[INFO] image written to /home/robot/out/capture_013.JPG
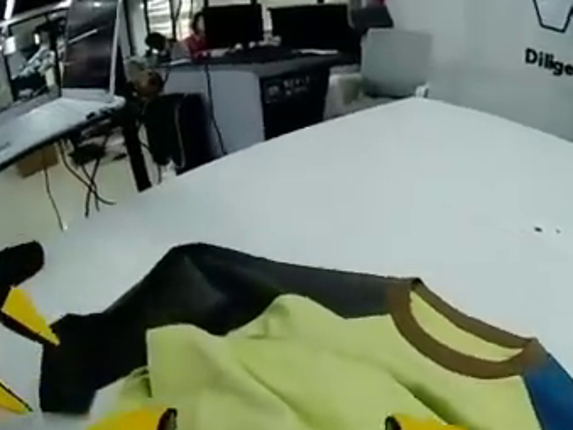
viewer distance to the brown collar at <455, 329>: 25.2 centimeters
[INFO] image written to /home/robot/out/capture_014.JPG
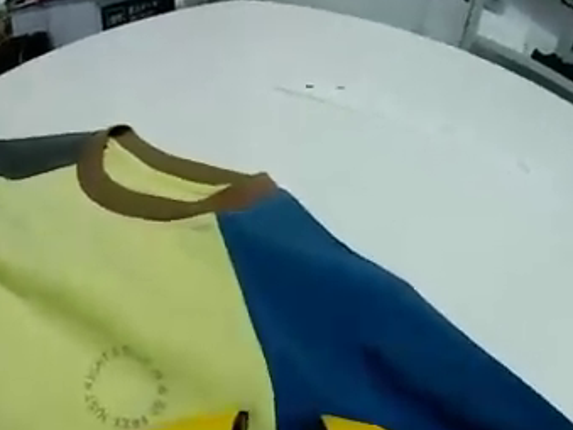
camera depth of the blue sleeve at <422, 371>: 12.4 centimeters
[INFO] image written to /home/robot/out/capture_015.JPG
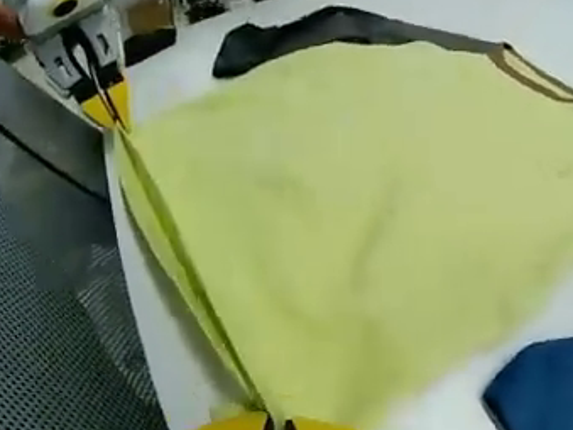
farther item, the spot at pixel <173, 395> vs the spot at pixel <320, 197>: the spot at pixel <320, 197>
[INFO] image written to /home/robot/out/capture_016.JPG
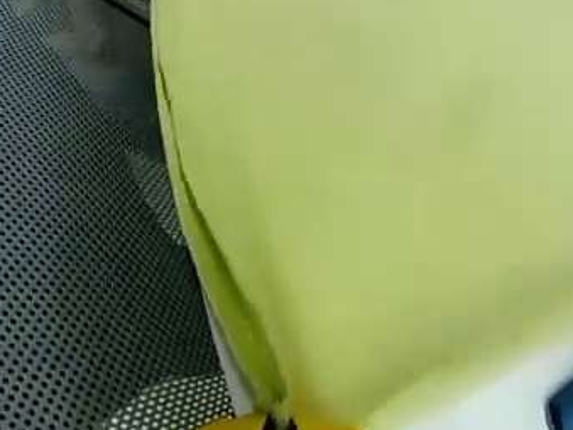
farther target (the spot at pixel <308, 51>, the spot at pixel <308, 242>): the spot at pixel <308, 51>
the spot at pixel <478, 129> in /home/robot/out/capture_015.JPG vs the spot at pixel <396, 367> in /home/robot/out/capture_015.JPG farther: the spot at pixel <478, 129> in /home/robot/out/capture_015.JPG
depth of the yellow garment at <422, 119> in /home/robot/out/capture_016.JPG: 13.3 centimeters
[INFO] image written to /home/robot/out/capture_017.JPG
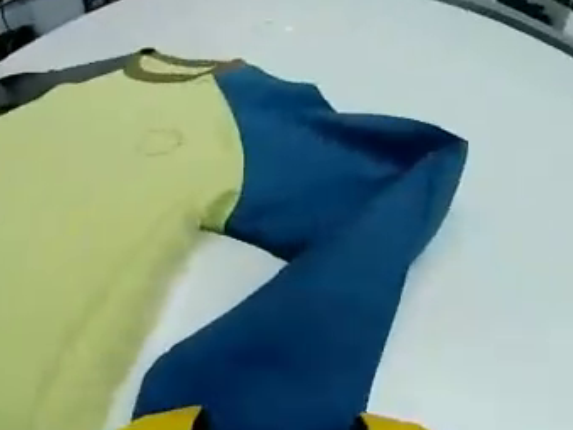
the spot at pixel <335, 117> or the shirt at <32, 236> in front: the shirt at <32, 236>
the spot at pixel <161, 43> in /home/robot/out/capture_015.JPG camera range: 47.5 centimeters
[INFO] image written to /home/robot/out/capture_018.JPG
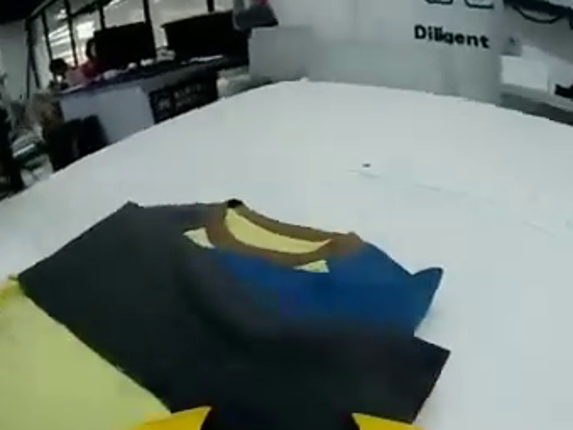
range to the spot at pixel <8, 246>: 32.3 centimeters
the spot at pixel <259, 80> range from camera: 233.2 centimeters
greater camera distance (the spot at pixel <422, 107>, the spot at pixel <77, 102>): the spot at pixel <77, 102>
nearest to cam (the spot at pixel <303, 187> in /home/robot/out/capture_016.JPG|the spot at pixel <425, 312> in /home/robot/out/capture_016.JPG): the spot at pixel <425, 312> in /home/robot/out/capture_016.JPG
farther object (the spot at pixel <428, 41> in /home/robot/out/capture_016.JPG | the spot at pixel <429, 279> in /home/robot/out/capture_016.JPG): the spot at pixel <428, 41> in /home/robot/out/capture_016.JPG
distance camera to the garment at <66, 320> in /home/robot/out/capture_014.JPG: 12.8 centimeters
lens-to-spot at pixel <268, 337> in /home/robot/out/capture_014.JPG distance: 13.6 centimeters
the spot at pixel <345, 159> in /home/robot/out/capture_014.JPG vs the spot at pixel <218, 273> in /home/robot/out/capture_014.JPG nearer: the spot at pixel <218, 273> in /home/robot/out/capture_014.JPG
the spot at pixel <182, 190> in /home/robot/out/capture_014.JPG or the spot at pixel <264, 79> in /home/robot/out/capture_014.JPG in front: the spot at pixel <182, 190> in /home/robot/out/capture_014.JPG
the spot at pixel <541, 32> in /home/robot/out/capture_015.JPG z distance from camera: 38.2 centimeters
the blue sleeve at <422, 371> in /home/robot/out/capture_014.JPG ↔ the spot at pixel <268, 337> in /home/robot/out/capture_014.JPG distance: 6.4 centimeters
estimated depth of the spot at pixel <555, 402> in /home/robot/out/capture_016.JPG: 9.8 centimeters
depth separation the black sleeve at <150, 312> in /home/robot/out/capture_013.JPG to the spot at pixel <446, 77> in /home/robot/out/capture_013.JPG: 192.1 centimeters
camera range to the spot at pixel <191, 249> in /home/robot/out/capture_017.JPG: 17.5 centimeters
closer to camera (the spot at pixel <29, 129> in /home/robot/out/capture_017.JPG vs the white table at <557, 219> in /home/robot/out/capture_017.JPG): the white table at <557, 219> in /home/robot/out/capture_017.JPG
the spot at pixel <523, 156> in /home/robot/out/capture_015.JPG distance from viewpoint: 21.9 centimeters
